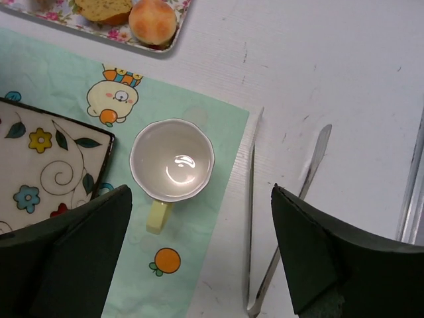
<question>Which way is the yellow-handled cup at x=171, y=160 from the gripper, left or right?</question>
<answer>The yellow-handled cup at x=171, y=160? left.</answer>
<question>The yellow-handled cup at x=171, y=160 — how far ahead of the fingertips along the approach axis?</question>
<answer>About 8.4 centimetres.</answer>
